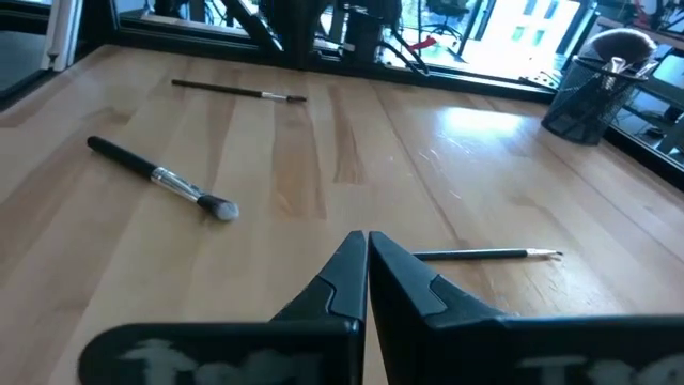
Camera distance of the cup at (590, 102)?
47.3 cm.
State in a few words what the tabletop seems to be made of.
Light-coloured wood
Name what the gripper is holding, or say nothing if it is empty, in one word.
Nothing
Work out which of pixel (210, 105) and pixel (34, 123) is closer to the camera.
Pixel (34, 123).
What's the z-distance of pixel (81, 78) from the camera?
37.0 cm.
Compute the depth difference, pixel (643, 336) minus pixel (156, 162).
-24.4 cm.
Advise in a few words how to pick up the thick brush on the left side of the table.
Grip the handle, avoiding the bristles
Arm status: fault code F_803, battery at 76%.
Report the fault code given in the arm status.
The fault code is F_803.
